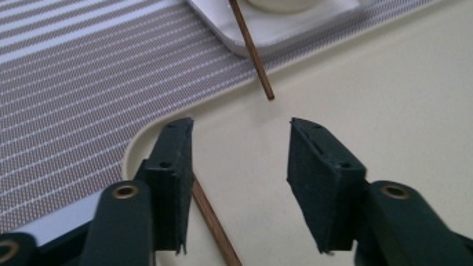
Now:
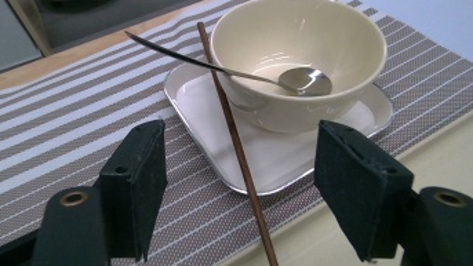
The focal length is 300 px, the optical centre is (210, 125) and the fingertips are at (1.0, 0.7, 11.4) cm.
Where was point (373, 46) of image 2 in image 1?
out of view
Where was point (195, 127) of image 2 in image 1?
[200, 8]
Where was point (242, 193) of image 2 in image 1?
[242, 56]
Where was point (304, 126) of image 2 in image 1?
[296, 2]
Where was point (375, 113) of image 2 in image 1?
out of view
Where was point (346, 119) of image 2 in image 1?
[335, 4]
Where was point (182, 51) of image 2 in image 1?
out of view
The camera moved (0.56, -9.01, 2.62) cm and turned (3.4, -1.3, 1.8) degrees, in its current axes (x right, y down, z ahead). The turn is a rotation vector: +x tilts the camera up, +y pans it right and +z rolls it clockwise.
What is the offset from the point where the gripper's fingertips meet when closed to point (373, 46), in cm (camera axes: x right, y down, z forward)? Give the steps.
Match in image 1: out of view, so can't triangulate
Depth: about 20.9 cm
Right of the camera = (x - centre x) * depth / focal length = (373 - 210) * 20.9 / 300 = 11.4 cm
Down from the camera = (y - centre y) * depth / focal length = (46 - 125) * 20.9 / 300 = -5.5 cm
Offset = (right, down, depth) - fingertips = (11.4, -5.5, 20.9) - (1.0, 0.7, 11.4) = (10.4, -6.2, 9.5) cm
Would closing now pinch that exact spot? no
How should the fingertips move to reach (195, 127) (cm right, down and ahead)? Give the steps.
Match in image 1: (200, 8)
Lens distortion: small
With the camera's turn undone = (200, 8) rotated by (-3.4, 1.3, -1.8) degrees = (204, 28)
Parallax in y = 28 - 127 = -99 px
Pixels from centre = 28 - 125 = -97 px
Depth = (focal length * move down - pixels from centre * move ahead) / parallax = (300 * (-9.01) - (-97) * 2.62) / (-99) = (-2703 - (-254.14)) / (-99) = -2448.86 / (-99) = 24.7 cm
Right of the camera = (x - centre x) * depth / focal length = (195 - 210) * 24.7 / 300 = -1.2 cm
Down from the camera = (y - centre y) * depth / focal length = (127 - 125) * 24.7 / 300 = 0.2 cm
Offset = (right, down, depth) - fingertips = (-1.2, 0.2, 24.7) - (1.0, 0.7, 11.4) = (-2.2, -0.5, 13.3) cm
Would closing now pinch that exact spot? no
